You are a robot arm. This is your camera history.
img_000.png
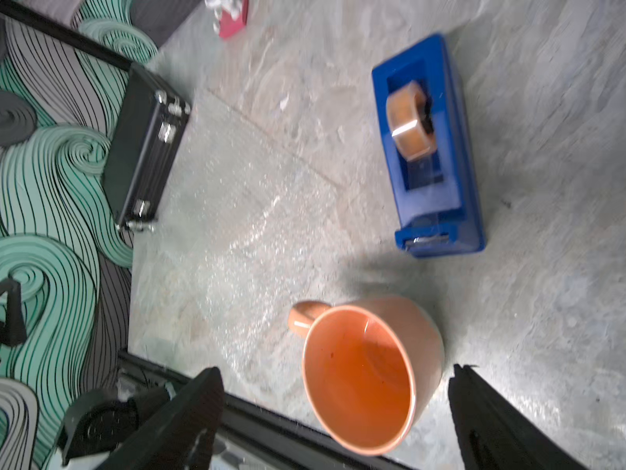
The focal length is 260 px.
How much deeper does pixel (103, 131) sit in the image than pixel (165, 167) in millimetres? approx. 149 mm
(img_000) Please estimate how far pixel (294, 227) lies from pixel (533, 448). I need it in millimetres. approx. 309 mm
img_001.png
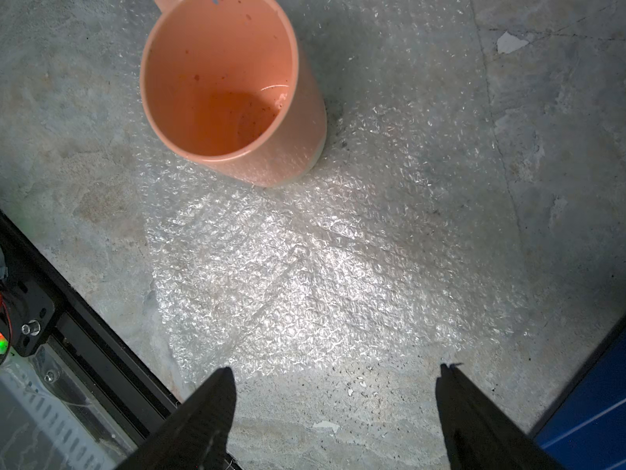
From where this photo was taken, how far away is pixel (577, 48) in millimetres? approx. 180 mm
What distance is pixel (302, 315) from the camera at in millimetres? approx. 230 mm
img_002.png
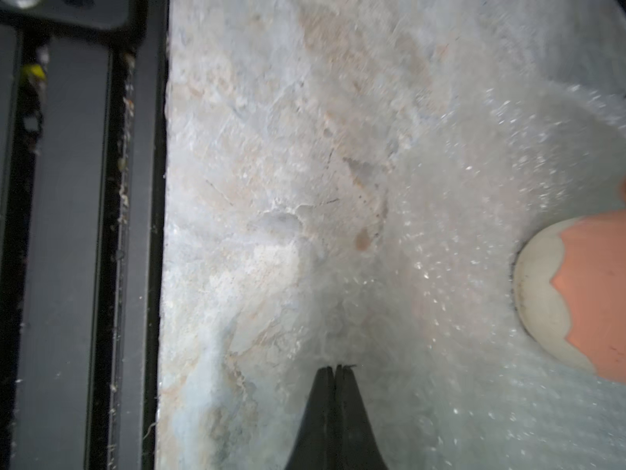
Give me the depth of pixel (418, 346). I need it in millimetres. approx. 150 mm
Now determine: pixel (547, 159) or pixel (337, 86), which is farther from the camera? pixel (547, 159)
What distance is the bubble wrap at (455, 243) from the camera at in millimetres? approx. 162 mm
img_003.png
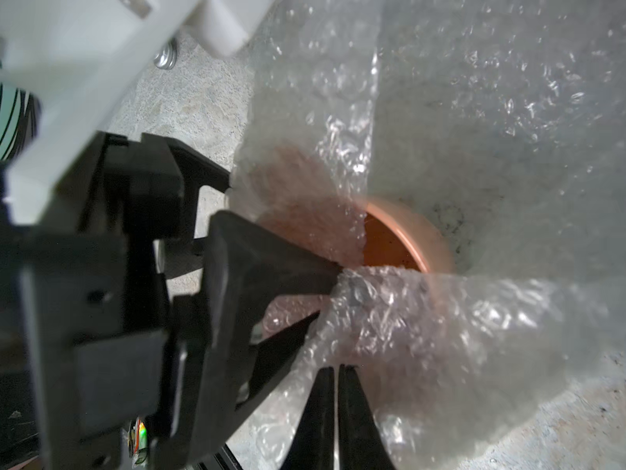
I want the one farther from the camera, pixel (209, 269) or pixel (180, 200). pixel (180, 200)
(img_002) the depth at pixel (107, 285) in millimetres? approx. 113 mm
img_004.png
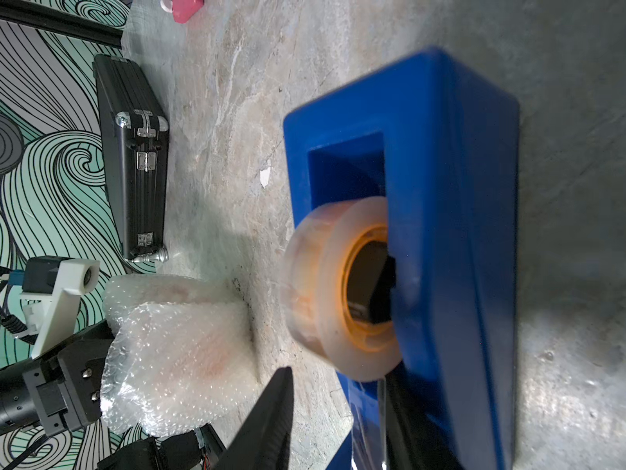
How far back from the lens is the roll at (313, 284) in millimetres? approx. 67 mm
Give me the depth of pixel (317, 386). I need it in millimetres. approx. 217 mm
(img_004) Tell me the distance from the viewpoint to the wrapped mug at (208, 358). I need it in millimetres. approx. 245 mm
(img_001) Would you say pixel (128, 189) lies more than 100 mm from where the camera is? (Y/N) Y
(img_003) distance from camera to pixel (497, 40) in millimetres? approx. 143 mm
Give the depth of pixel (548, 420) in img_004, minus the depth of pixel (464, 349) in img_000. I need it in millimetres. -119 mm
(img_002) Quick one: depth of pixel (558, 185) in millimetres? approx. 194 mm
